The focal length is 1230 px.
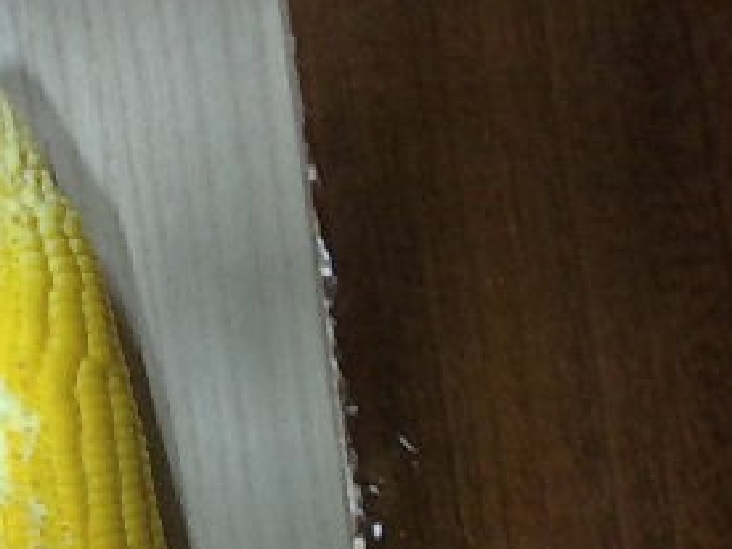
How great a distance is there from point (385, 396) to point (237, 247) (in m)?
0.094

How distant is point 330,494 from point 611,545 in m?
0.098

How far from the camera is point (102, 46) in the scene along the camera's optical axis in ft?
1.026

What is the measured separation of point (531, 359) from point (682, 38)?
0.067m

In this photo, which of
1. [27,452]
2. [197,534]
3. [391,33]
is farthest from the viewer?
[197,534]

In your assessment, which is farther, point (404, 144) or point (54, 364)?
point (54, 364)

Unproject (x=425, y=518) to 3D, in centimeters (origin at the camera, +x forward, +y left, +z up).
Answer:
(24.0, -1.2, -4.8)

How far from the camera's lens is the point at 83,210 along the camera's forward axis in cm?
31.4

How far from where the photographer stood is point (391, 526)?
23.9 cm

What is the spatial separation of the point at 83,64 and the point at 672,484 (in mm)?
175

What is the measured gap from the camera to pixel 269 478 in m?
0.324

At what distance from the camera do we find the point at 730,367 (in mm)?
249

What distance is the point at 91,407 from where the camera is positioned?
0.944 feet

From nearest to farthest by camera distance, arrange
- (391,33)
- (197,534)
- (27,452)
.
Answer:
(391,33) → (27,452) → (197,534)

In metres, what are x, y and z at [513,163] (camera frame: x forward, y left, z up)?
(0.240, -0.028, 0.021)

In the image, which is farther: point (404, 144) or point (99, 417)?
point (99, 417)

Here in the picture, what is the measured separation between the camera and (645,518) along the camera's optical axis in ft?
0.814

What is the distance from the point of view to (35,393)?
281mm

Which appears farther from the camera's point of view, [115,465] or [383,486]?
[115,465]

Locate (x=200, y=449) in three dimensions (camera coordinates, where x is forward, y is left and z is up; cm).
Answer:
(32.1, 4.4, -4.6)

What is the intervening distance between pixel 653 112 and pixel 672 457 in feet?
0.221

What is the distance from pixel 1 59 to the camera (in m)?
0.310

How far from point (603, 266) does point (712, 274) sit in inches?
0.85
